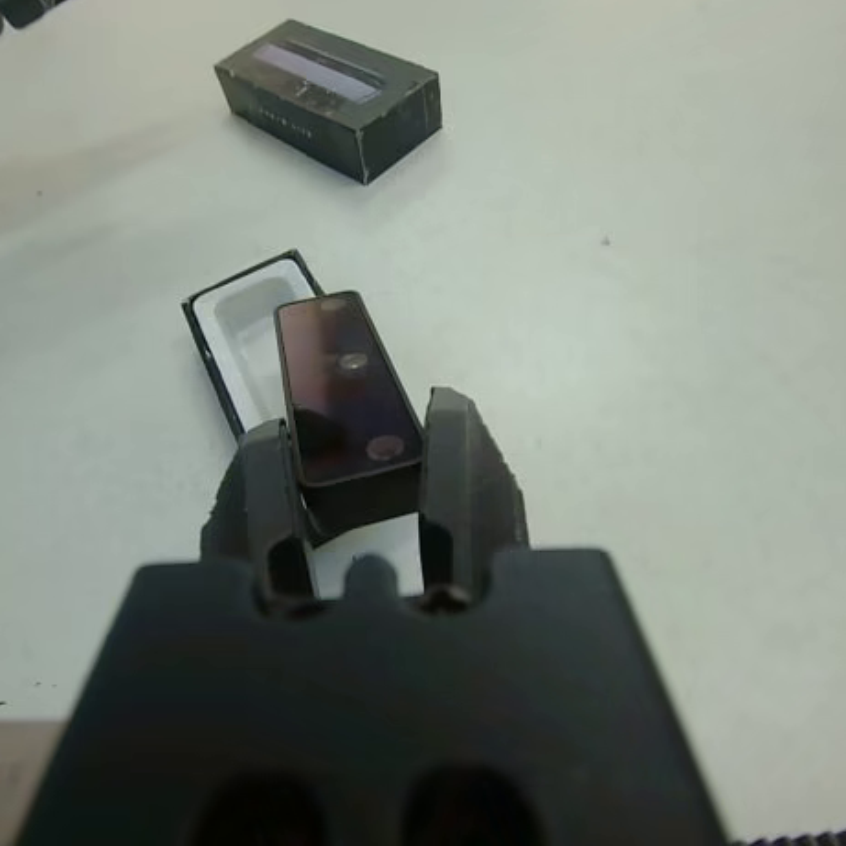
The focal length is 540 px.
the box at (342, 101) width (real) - 2.3 inches
